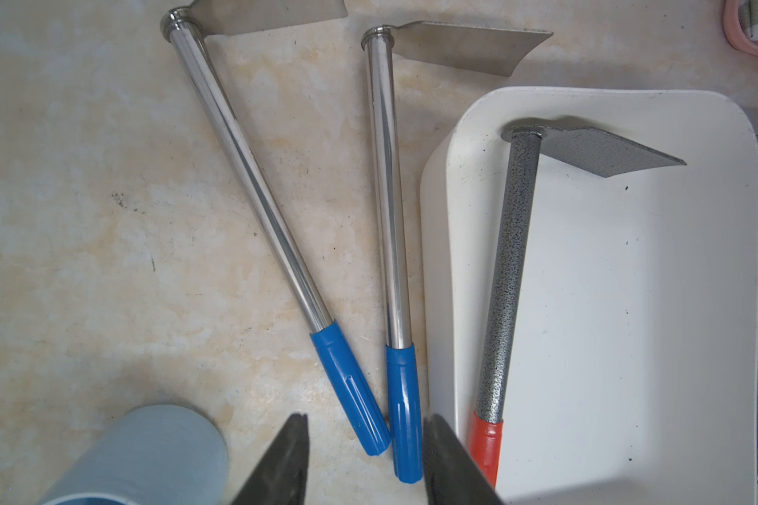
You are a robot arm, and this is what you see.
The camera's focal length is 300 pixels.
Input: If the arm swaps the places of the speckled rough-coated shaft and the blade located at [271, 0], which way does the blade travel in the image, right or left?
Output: right
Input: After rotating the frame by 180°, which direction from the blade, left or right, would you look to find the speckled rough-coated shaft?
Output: left
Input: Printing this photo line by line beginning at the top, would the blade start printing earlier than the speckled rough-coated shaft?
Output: yes
